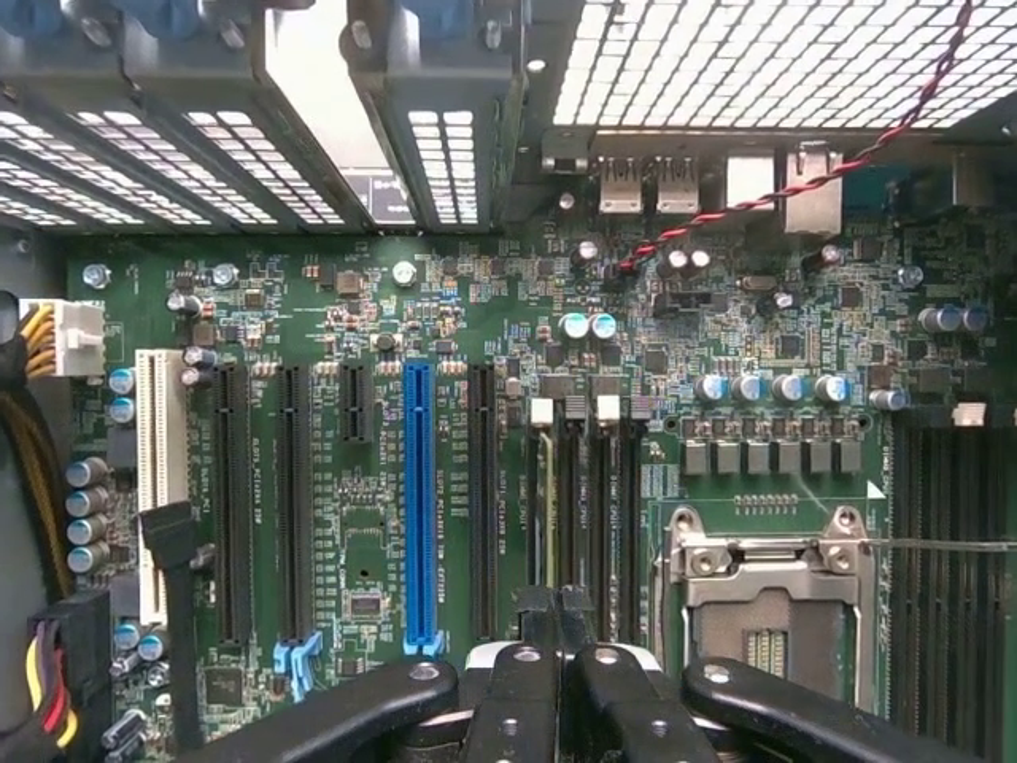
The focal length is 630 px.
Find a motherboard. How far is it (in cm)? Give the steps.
Location: (407, 429)
Endpoints: (68, 501), (898, 469)
Size in pixels = √((898 − 68)² + (501 − 469)²) = 831 px
Real size ≈ 27.6 cm
Depth = focal length × real size / size in pixels = 630 × 27.6 / 831 = 20.9 cm
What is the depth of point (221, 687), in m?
0.21
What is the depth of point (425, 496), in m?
0.20
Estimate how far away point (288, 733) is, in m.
0.08
